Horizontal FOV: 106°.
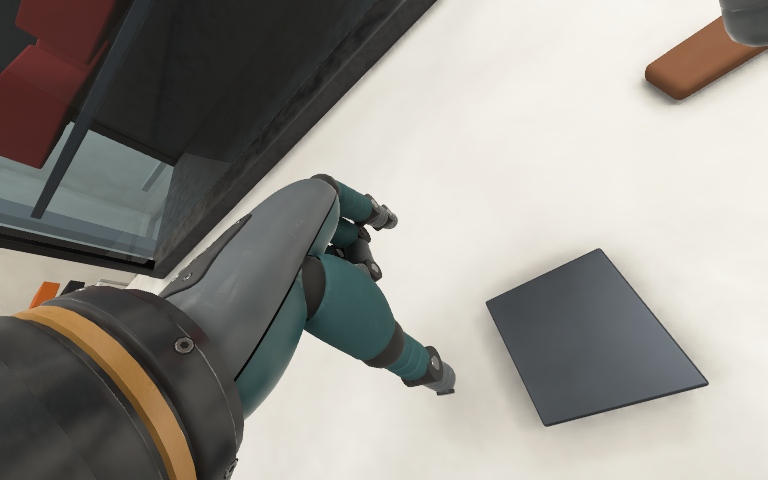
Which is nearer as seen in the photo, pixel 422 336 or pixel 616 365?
pixel 616 365

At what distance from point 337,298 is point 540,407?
1.020 ft

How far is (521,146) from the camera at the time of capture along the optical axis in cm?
44.9

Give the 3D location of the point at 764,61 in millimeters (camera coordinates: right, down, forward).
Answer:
(405, -190, 309)

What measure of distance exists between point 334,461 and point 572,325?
0.42 m

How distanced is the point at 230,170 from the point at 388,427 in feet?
3.25

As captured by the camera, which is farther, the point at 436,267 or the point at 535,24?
the point at 535,24

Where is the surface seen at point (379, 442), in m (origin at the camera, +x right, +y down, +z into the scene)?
(-0.007, 0.304, 0.436)

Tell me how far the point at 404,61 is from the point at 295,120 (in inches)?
14.01

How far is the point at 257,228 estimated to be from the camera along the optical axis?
0.318 feet

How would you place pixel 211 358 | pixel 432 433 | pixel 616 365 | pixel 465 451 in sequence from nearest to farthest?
pixel 211 358
pixel 616 365
pixel 465 451
pixel 432 433

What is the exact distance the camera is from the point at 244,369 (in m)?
0.07

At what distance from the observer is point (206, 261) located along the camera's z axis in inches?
3.37

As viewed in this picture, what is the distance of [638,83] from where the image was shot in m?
0.38

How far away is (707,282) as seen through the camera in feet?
0.93

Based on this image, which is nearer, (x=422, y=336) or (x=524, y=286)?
(x=524, y=286)

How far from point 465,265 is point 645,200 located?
0.733 ft

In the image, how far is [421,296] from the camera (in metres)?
0.47

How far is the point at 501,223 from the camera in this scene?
0.43 metres

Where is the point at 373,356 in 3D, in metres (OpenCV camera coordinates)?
(-0.004, 0.047, 0.116)

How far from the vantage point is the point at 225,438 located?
60 mm

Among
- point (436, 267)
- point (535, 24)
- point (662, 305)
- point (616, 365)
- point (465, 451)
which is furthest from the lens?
point (535, 24)

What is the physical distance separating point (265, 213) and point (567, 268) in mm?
336
